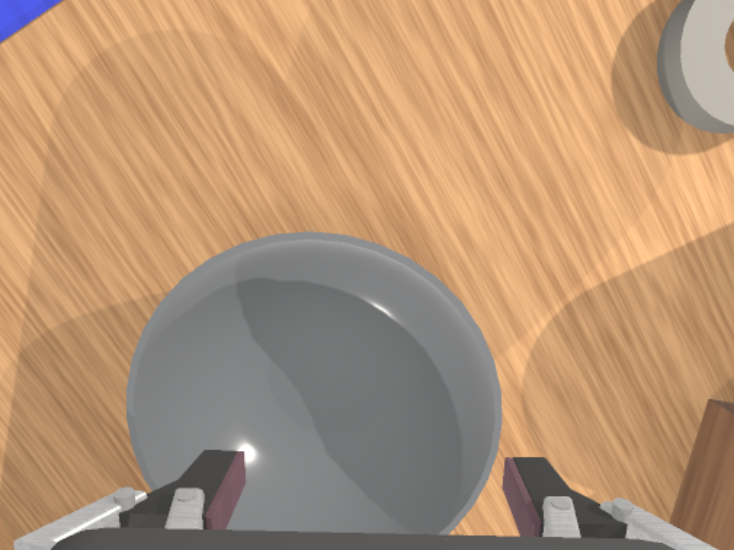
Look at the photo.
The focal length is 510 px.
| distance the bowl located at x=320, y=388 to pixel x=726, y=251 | 21.1cm. |
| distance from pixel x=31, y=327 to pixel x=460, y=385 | 21.6cm. |
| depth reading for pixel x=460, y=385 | 22.9cm. |
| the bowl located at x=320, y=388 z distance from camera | 25.8cm. |
